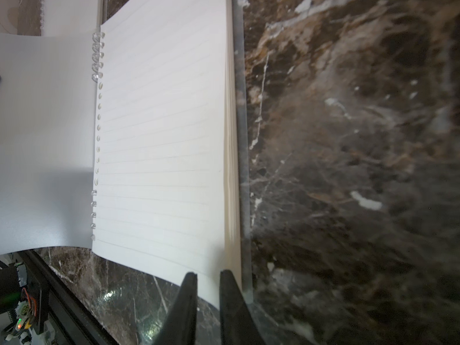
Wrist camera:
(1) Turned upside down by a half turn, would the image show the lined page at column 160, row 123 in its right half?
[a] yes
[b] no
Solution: [a] yes
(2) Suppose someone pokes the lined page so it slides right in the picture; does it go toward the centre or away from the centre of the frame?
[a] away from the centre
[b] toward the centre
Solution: [b] toward the centre
